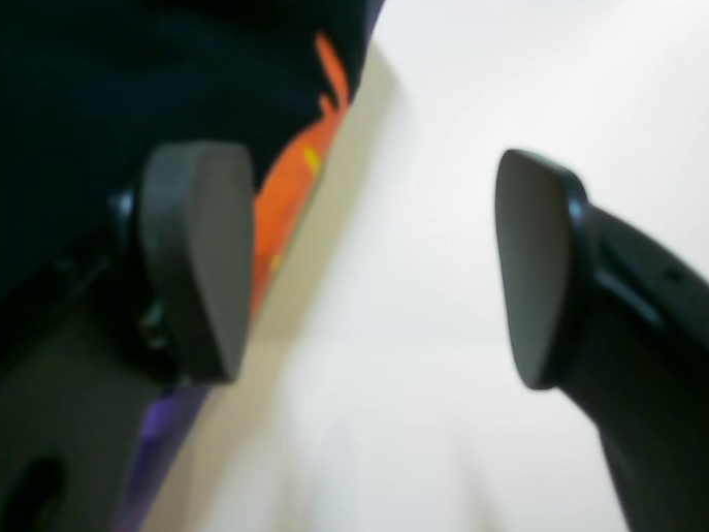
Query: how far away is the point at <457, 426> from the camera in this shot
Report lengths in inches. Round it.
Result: The camera is 8 inches from the point at <457, 426>.
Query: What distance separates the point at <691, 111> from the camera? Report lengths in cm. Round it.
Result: Close to 25 centimetres.
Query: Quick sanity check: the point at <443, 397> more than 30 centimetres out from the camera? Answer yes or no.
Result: no
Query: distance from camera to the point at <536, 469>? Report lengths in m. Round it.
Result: The camera is 0.22 metres from the point at <536, 469>.
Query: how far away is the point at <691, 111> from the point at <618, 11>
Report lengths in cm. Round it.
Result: It comes to 6 centimetres.
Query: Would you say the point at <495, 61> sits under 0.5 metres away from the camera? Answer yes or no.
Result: yes
